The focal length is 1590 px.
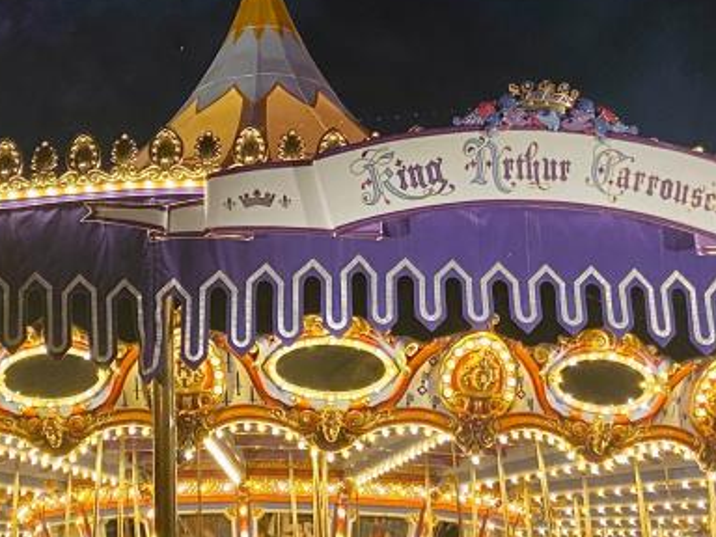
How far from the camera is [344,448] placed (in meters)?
17.4

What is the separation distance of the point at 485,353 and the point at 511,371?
0.43 m

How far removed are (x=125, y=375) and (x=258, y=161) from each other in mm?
4963

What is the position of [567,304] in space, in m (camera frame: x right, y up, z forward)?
(1.74, -0.30, 13.67)

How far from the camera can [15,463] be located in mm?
19116

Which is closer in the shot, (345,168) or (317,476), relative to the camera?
(345,168)

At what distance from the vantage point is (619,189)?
42.3 ft

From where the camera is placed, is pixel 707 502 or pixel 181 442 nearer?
pixel 181 442

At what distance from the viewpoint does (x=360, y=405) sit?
56.9 ft

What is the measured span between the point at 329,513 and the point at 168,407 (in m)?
5.61

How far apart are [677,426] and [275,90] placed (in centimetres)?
667

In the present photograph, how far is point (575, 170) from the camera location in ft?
42.0

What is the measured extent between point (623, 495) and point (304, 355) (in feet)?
26.9

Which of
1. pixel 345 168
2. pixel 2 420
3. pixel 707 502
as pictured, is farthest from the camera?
pixel 707 502

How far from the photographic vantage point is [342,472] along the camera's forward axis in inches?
771

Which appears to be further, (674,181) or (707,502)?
(707,502)

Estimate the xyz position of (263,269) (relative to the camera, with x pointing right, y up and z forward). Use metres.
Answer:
(-0.78, -0.01, 13.13)

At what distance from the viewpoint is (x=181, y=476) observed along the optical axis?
19.4 metres

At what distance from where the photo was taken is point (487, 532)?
811 inches

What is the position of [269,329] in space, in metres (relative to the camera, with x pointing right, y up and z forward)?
(-0.85, -0.58, 15.22)

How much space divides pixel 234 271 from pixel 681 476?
10695 millimetres

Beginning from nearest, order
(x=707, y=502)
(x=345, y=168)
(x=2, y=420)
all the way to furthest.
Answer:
1. (x=345, y=168)
2. (x=2, y=420)
3. (x=707, y=502)

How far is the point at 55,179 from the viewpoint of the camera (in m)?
13.4
